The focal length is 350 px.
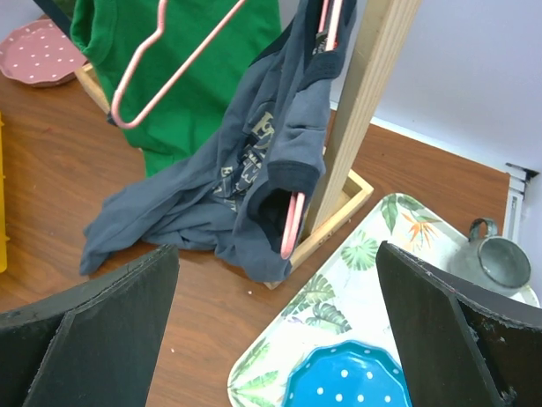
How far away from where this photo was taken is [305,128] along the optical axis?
204 millimetres

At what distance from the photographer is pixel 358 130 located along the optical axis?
348mm

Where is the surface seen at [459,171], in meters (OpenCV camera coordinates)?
(0.371, -0.063, 0.669)

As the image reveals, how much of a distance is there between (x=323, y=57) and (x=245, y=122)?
305 millimetres

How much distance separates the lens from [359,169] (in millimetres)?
660

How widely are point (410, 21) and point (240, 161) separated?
1.018 ft

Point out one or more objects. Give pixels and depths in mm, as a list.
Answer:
- rack [366, 97]: 298 mm

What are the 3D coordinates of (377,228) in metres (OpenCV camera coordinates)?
(0.185, 0.044, 0.597)

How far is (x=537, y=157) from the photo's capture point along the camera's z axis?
0.654 metres

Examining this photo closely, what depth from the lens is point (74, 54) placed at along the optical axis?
0.760m

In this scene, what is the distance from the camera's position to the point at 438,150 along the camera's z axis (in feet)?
2.265

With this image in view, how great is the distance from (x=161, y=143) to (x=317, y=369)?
1.344ft

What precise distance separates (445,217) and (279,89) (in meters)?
0.393

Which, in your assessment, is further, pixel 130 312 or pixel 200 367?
pixel 200 367

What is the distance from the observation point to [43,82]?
2.333ft

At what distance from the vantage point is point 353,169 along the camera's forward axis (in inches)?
25.94

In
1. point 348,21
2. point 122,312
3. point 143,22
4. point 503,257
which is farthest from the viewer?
point 503,257

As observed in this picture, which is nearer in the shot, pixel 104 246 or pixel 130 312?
pixel 130 312
